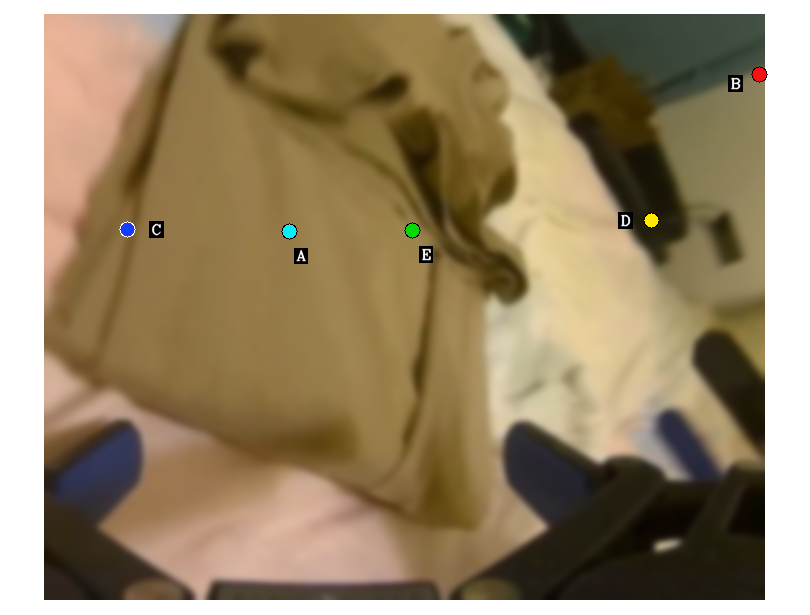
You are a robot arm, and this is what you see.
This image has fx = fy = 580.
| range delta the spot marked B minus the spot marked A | 152.6 cm. |
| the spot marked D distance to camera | 148.2 cm. |
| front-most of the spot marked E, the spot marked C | The spot marked C. |
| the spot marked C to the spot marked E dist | 15.2 cm. |
